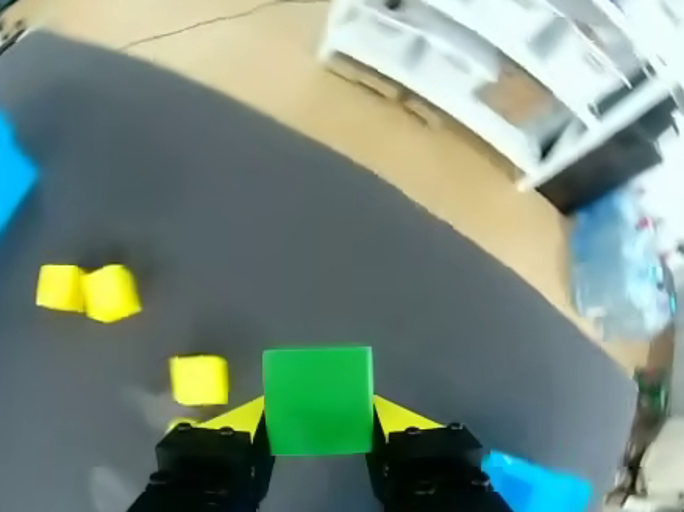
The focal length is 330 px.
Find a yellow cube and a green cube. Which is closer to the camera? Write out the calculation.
Yellow cube: at (202, 373), depth ≈ 18.9 cm
Green cube: at (319, 389), depth ≈ 11.8 cm
Depths: 11.8 < 18.9
Closer to the camera: green cube
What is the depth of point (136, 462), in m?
0.187
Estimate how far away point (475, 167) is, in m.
1.258
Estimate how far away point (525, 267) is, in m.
1.204
